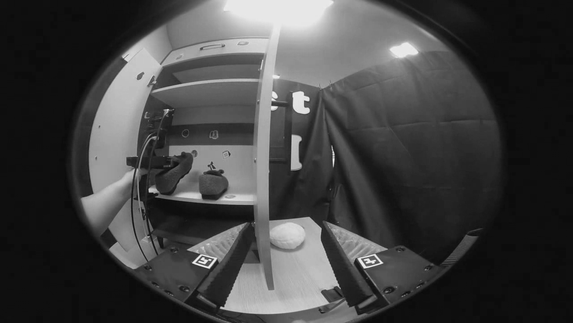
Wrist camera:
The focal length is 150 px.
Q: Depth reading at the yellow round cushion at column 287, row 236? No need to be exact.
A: ~607 millimetres.
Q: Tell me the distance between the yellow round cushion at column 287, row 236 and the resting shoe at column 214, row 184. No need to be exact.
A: ~442 millimetres.
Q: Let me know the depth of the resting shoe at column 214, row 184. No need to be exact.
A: ~395 millimetres.
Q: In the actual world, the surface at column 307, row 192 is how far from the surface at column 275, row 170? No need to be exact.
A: ~350 millimetres.
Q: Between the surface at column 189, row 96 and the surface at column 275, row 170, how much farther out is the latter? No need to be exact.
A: ~579 millimetres.
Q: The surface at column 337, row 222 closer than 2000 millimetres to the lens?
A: Yep.
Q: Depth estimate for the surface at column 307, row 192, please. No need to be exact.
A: ~1159 millimetres.
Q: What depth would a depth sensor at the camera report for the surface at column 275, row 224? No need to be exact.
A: ~976 millimetres.
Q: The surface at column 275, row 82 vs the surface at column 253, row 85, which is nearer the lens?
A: The surface at column 253, row 85.
